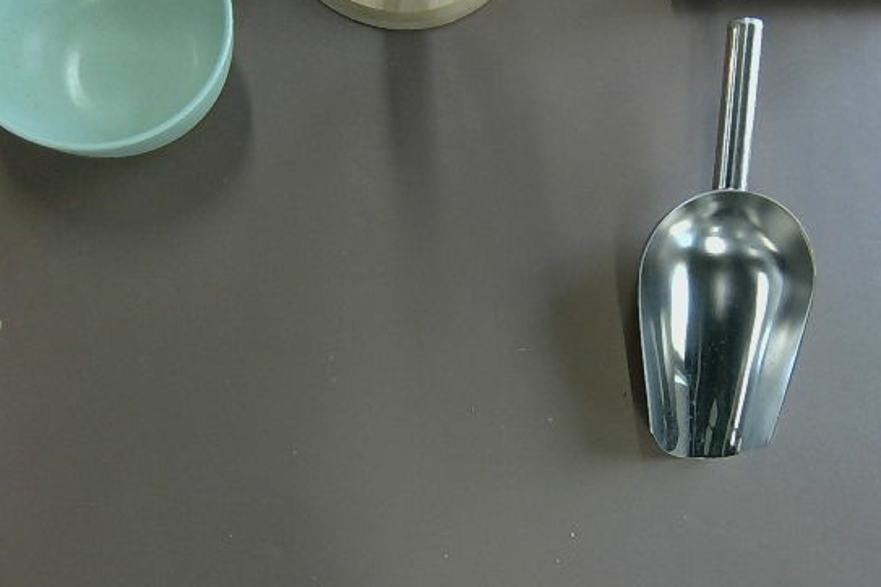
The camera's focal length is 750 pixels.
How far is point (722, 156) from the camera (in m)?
0.404
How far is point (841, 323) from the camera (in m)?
0.445
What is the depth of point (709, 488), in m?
0.425
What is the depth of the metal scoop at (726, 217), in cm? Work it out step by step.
Real size ≈ 21.6 cm
Edge pixels: (726, 59), (726, 454)
Apparent size = 454 − 59 = 395 px
Depth = focal length × real size / apparent size = 750 × 21.6 / 395 = 41.0 cm
